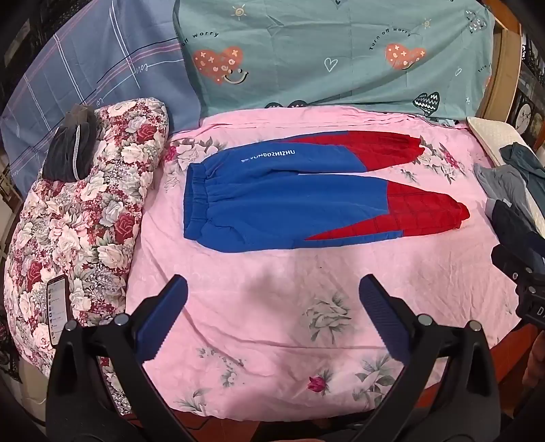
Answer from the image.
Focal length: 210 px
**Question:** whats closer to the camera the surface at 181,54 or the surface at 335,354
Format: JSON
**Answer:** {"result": "surface at 335,354"}

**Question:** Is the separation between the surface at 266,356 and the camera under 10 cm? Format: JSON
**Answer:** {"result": false}

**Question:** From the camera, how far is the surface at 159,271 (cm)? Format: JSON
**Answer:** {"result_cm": 37.1}

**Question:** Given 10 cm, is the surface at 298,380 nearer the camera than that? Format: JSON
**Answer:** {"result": false}

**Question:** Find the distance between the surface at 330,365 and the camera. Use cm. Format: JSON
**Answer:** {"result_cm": 24.5}

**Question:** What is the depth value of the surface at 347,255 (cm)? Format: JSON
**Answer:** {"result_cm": 35.8}

